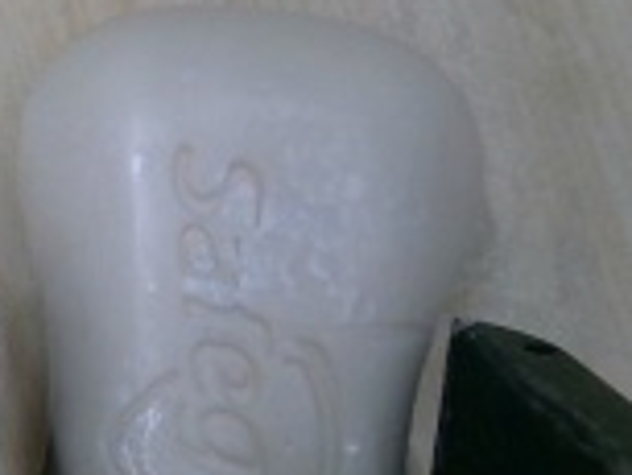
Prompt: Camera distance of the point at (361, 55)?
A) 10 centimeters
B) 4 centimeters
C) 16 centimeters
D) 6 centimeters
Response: A

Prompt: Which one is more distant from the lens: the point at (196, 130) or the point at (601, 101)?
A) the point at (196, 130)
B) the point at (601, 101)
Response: B

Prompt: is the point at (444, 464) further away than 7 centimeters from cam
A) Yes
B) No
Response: A

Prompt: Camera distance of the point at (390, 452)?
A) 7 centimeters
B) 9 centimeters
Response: B

